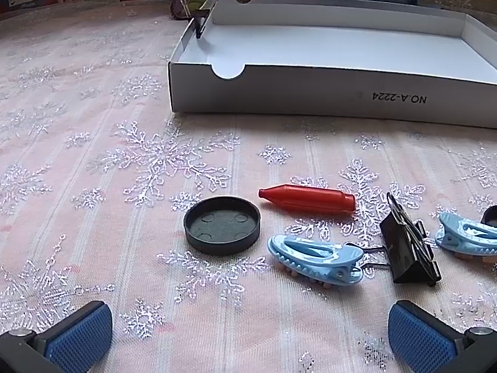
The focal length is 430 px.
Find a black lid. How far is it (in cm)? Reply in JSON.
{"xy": [222, 224], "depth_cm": 19.1}
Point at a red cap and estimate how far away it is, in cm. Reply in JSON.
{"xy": [307, 199], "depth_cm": 19.9}
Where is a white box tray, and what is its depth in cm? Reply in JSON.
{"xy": [370, 101], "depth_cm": 26.4}
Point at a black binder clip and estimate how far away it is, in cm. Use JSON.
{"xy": [410, 248], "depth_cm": 16.6}
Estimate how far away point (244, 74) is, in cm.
25.5
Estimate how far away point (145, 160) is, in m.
0.23
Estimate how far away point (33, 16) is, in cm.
50.3
